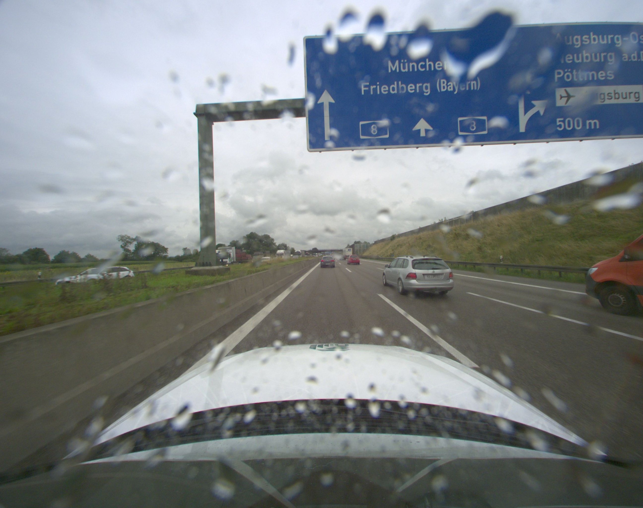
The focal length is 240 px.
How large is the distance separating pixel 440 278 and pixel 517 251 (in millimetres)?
21030

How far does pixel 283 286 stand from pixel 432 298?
6769mm

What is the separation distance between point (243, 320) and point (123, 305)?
2915 millimetres

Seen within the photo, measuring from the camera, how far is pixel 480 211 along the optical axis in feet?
131

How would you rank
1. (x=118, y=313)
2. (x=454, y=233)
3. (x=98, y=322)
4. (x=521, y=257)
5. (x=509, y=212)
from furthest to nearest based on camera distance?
1. (x=454, y=233)
2. (x=509, y=212)
3. (x=521, y=257)
4. (x=118, y=313)
5. (x=98, y=322)

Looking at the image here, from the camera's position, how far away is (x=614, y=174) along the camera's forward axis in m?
21.1

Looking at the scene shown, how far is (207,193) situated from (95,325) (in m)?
7.59

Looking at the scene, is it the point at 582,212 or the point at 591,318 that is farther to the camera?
the point at 582,212

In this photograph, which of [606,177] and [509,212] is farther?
[509,212]

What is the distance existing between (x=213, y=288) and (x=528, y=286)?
505 inches

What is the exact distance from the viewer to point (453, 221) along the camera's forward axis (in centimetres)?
4842

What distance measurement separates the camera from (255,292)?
7915 mm

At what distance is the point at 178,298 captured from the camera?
13.1ft

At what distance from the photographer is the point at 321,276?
54.9 feet

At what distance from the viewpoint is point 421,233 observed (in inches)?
2368

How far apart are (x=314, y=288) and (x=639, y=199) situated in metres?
24.3

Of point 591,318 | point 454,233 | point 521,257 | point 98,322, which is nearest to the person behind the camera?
point 98,322

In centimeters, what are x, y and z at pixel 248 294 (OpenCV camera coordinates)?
(-233, 125, 723)

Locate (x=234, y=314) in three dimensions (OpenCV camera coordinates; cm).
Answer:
(-229, 153, 603)

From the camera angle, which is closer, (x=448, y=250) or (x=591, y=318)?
(x=591, y=318)

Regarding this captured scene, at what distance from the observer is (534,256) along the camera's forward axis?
63.6 ft

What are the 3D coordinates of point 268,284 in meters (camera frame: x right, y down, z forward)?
(-2.31, 1.26, 9.63)

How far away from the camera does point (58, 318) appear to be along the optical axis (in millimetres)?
2498
